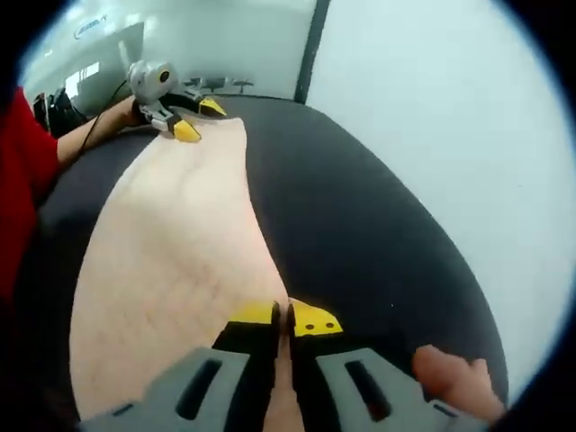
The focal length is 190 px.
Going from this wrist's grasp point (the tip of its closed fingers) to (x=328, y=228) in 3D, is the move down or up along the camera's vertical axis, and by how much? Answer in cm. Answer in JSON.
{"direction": "up", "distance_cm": 4.2}

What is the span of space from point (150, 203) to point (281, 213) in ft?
0.46

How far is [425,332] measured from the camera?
0.12 meters

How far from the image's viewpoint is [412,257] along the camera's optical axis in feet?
0.61

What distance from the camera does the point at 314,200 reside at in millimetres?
224

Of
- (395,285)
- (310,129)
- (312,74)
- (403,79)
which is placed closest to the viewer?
(395,285)

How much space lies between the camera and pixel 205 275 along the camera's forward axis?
125mm

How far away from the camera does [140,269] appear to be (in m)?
0.11

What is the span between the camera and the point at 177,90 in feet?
0.81

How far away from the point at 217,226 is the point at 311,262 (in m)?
0.09

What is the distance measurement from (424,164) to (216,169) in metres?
0.37

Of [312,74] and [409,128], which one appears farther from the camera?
[312,74]

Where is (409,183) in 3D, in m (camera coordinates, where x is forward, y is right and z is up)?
(0.338, 0.260, 0.068)

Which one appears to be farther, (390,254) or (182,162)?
(182,162)

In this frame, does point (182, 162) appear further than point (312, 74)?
No

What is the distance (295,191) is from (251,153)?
0.351ft

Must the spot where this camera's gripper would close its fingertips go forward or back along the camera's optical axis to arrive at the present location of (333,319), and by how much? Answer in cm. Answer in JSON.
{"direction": "back", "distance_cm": 4.3}

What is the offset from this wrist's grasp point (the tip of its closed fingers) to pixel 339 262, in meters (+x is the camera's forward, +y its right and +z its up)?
(0.036, 0.036, 0.013)

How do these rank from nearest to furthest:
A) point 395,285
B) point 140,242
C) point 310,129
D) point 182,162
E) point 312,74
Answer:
point 140,242 < point 395,285 < point 182,162 < point 310,129 < point 312,74

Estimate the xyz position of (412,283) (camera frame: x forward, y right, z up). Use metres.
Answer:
(0.157, 0.131, -0.072)

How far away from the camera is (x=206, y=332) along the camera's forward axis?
9.6 cm

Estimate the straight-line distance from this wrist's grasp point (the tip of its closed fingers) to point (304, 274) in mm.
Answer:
21

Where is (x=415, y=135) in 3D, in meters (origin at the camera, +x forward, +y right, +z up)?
(0.302, 0.265, 0.165)

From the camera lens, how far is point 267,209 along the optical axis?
19.6cm

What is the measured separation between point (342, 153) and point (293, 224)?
24.4 centimetres

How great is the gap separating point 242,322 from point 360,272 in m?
0.12

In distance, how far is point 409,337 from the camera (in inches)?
4.48
